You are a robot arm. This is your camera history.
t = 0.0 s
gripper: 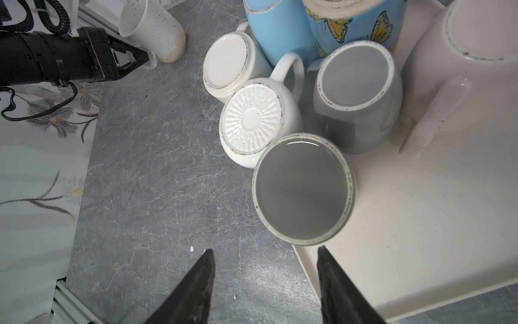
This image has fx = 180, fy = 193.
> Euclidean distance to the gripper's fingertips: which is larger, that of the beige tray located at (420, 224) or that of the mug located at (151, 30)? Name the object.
mug
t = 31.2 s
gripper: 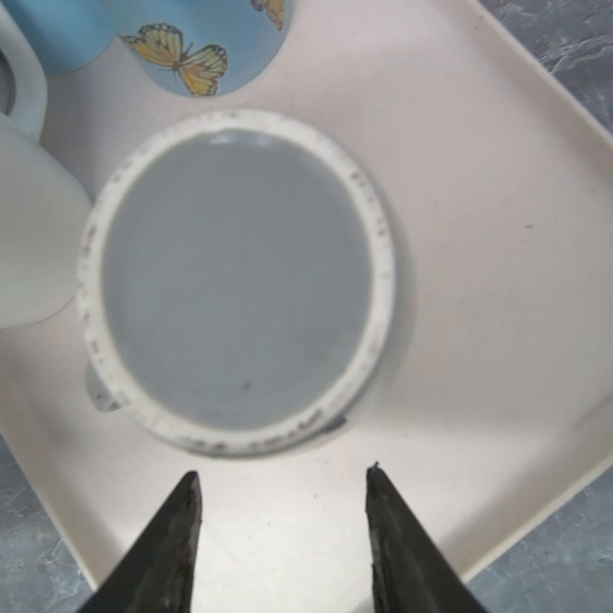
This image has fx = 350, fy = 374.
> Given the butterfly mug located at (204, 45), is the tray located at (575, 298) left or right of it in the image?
right
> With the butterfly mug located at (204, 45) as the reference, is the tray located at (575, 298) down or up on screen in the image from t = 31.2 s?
down
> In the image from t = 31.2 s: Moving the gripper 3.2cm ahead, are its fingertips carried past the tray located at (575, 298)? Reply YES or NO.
NO.
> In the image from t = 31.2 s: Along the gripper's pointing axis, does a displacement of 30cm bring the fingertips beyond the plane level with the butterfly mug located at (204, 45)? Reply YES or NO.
YES.
